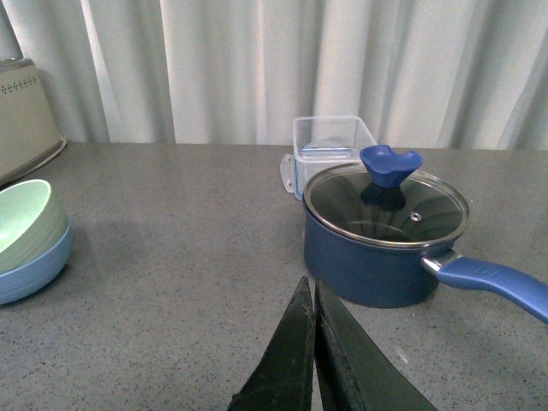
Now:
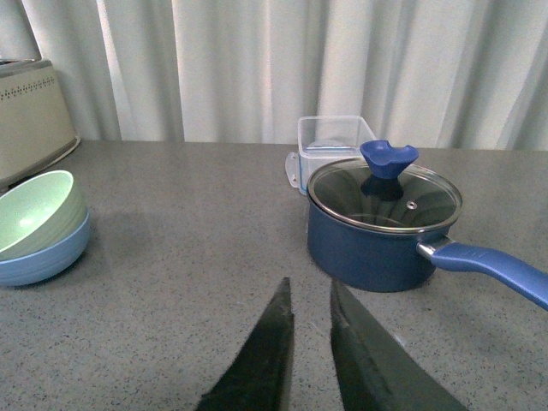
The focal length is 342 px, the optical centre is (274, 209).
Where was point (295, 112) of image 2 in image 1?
[290, 111]
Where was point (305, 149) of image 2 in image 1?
[300, 151]
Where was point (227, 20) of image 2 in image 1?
[218, 17]
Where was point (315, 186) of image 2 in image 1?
[312, 194]
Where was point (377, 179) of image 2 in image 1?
[377, 187]
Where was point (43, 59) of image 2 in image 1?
[24, 58]
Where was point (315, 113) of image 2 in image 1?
[311, 112]
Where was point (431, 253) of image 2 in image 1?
[437, 268]
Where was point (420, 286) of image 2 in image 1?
[424, 300]
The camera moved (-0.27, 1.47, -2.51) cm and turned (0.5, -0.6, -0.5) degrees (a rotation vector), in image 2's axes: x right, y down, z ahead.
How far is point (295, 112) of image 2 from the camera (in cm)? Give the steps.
Match in image 1: (290, 111)
Lens distortion: small
Corrected for the turn = (290, 111) rotated by (-0.5, 0.6, 0.5) degrees = (294, 114)
Parallax in y = 114 - 112 = 2 px, too small to triangulate
Estimated depth ≈ 72.4 cm
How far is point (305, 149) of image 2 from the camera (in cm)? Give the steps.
Match in image 1: (300, 151)
Lens distortion: small
Corrected for the turn = (300, 151) rotated by (-0.5, 0.6, 0.5) degrees = (304, 154)
Parallax in y = 154 - 149 = 5 px, too small to triangulate
Estimated depth ≈ 71.6 cm
